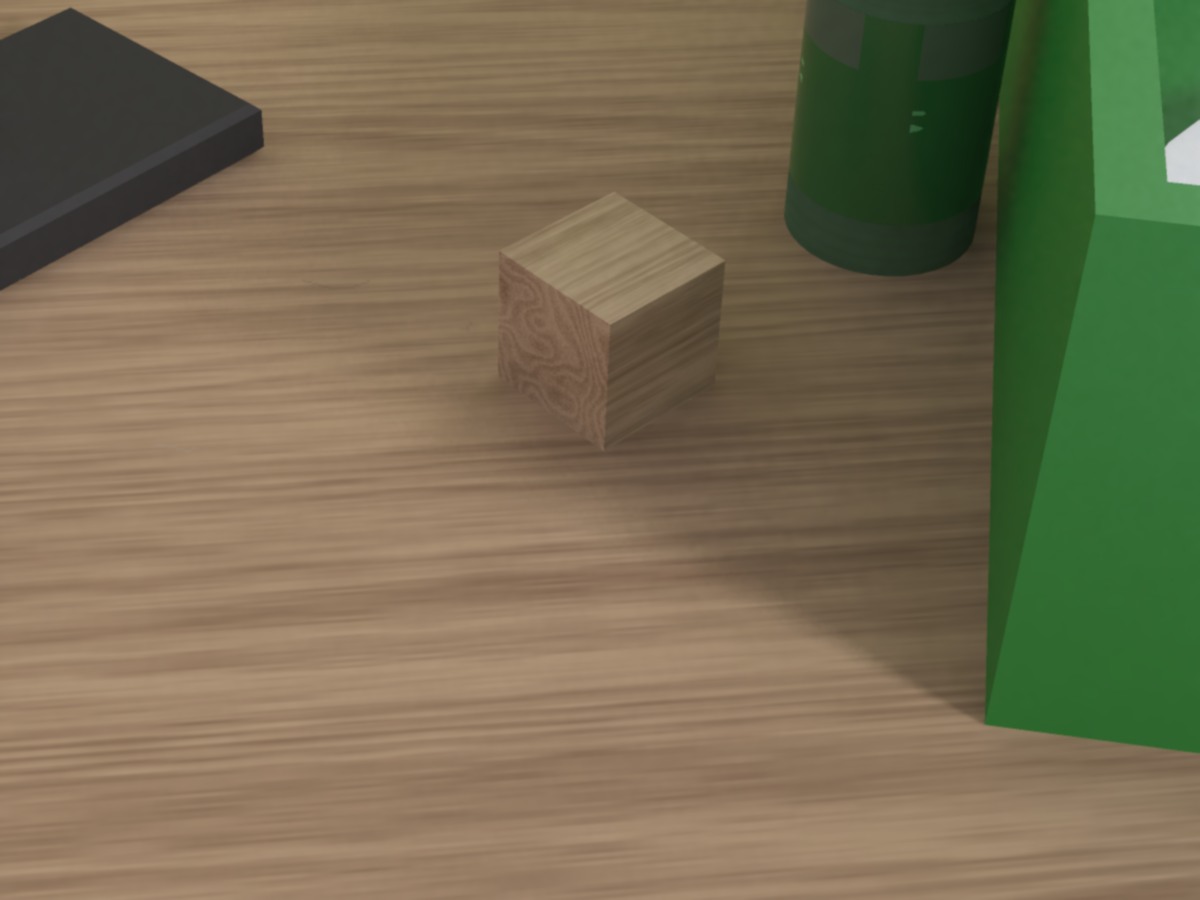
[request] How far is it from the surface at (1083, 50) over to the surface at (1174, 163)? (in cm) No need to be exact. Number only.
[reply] 15
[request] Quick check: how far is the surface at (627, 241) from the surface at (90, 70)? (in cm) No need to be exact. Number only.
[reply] 17
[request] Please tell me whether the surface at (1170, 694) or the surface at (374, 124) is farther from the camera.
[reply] surface at (374, 124)
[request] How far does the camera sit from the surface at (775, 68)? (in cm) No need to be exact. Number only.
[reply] 62
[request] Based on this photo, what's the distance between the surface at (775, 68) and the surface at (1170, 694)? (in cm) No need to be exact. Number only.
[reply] 25
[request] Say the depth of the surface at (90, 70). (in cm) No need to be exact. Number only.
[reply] 58
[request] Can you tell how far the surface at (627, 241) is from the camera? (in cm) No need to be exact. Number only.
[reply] 49
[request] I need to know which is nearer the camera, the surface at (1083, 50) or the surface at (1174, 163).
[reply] surface at (1083, 50)
